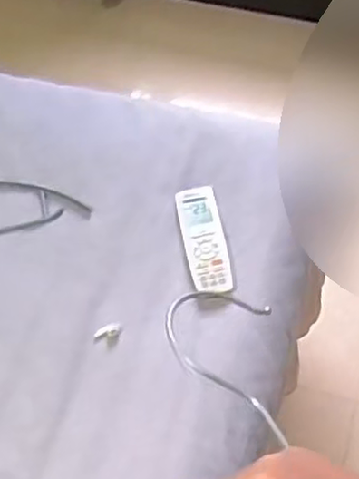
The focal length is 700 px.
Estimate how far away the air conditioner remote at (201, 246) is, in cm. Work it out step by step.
Edges: (193, 187), (216, 292)
Actual span ≈ 14.1 cm
Apparent span = √((216 − 193)² + (292 − 187)²) = 107 px
Depth = focal length × actual span ÷ apparent span = 700 × 14.1 ÷ 107 = 92.2 cm
